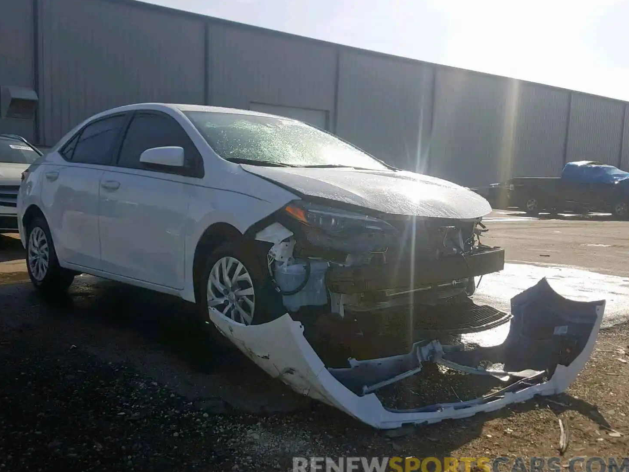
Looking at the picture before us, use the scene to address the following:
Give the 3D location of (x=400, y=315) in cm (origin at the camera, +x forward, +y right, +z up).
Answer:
(353, 48, -45)

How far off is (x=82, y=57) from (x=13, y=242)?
430 inches

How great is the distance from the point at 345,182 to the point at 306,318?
861mm

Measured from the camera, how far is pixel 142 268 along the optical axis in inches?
171

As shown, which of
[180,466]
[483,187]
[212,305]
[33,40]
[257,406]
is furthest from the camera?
[483,187]

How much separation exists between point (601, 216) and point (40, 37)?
17.9 m

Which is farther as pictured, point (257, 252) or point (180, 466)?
point (257, 252)

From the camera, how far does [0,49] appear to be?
1740cm

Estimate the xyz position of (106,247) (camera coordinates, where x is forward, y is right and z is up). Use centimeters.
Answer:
(469, -156, -8)

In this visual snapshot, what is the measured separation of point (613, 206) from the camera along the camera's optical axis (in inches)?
743

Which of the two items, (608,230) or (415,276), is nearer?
(415,276)

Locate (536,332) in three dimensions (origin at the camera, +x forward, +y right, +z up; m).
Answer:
(3.80, 1.33, -0.58)

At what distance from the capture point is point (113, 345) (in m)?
4.06

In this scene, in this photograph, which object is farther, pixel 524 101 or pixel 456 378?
pixel 524 101

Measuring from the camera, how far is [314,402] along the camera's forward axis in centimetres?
318

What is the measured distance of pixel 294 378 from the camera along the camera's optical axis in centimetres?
297

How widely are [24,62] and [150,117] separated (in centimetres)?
1544

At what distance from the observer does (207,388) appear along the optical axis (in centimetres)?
333

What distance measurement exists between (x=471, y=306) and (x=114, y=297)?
3.20m

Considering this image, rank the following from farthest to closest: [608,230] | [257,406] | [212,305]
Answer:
[608,230] → [212,305] → [257,406]

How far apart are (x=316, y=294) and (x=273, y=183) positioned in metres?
0.66

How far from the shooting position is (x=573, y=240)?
1136 centimetres

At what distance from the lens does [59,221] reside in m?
5.21
